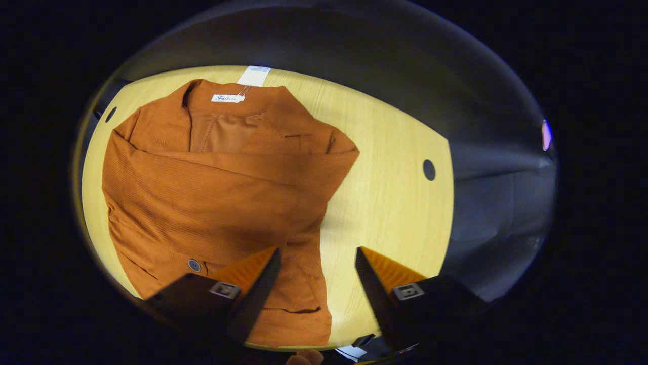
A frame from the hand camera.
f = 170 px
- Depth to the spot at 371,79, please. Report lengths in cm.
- The spot at 371,79 sits about 21.1 cm away.
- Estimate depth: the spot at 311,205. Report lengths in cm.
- Estimated at 21.1 cm.
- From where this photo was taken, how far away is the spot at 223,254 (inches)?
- Roughly 6.8 in from the viewpoint.
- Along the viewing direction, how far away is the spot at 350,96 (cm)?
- Somewhere near 25.6 cm.
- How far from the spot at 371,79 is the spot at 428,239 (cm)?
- Somewhere around 40.3 cm.
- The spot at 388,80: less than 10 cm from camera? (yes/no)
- no
